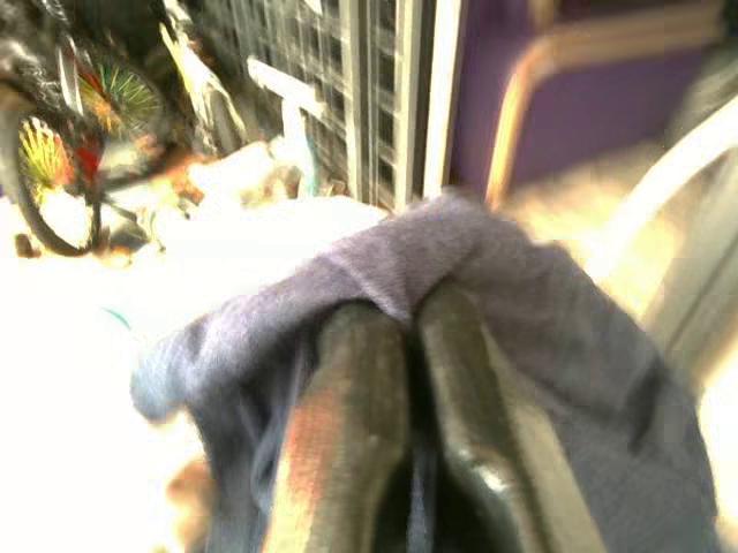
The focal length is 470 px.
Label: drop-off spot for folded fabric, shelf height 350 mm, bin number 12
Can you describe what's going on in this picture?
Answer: A gripper with two dark fingers is at a piece of grey-purple fabric in the foreground. Behind it are a very bright floor, a bicycle at the left, a grid-like panel and a purple surface with a tan frame. The picture is blurry and overexposed in places.
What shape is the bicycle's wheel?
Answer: Round, like a ring
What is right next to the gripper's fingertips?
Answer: A grey-purple piece of fabric is right next to the gripper's fingertips.
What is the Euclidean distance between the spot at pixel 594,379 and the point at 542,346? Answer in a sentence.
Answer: They're about 0.018 metres apart.
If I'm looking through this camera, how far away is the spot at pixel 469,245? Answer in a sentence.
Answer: It's about 0.095 metres away.
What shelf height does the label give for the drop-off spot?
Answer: The label gives a shelf height of 350 mm.
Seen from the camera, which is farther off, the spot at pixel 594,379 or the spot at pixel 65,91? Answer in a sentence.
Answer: The spot at pixel 65,91 is farther.
